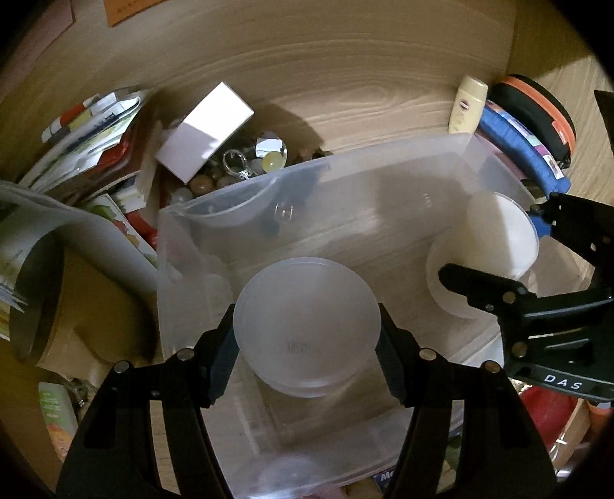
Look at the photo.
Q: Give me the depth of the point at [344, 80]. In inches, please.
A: Estimated at 7.1 inches.
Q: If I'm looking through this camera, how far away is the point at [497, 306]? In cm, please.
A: The depth is 8.7 centimeters.
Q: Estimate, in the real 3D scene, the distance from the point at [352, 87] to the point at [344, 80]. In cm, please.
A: Roughly 1.3 centimeters.
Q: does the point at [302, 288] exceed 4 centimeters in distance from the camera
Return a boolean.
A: true
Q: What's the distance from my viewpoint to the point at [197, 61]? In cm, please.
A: 12.2 centimeters or so.
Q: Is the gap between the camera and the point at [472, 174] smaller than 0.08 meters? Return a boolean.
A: false
